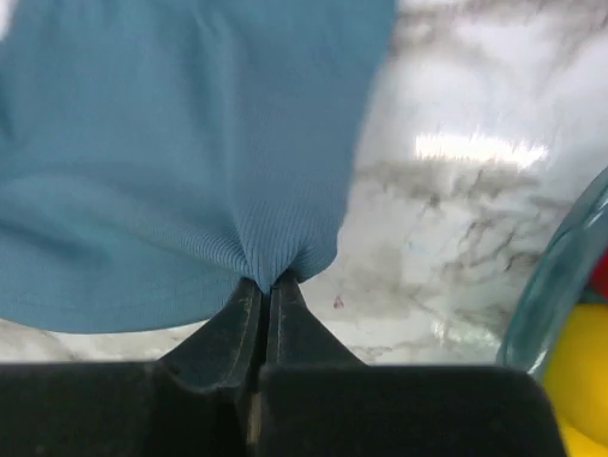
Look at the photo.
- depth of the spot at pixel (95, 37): 0.328 m.
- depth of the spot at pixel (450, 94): 0.310 m.
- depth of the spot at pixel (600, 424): 0.226 m.
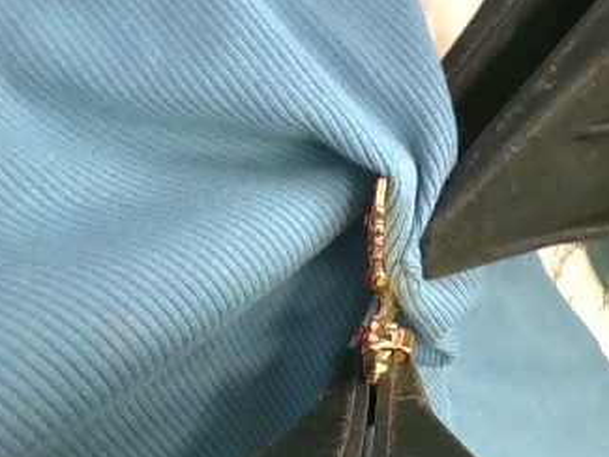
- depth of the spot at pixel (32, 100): 0.123 m.
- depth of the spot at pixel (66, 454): 0.117 m.
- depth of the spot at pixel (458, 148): 0.138 m.
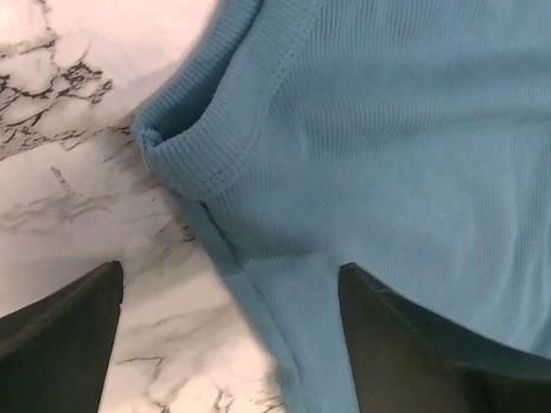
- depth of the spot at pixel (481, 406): 0.060 m.
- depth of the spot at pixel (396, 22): 0.150 m.
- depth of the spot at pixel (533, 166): 0.208 m.
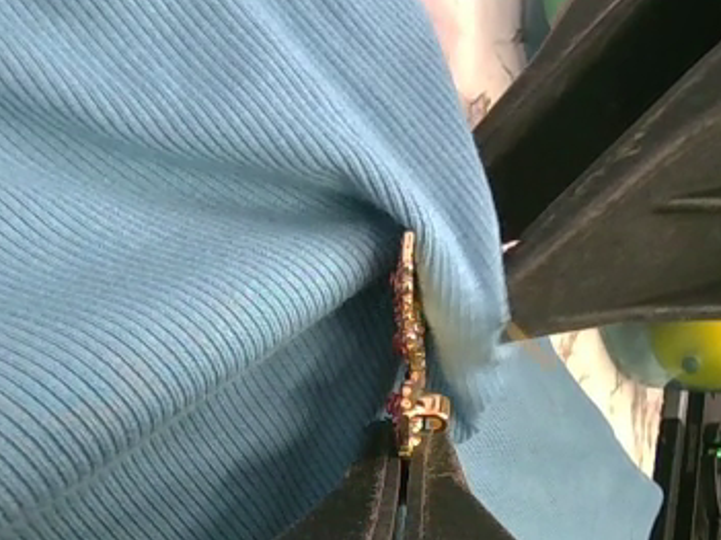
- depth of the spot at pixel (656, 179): 0.128 m.
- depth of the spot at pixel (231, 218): 0.130 m.
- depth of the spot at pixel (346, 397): 0.151 m.
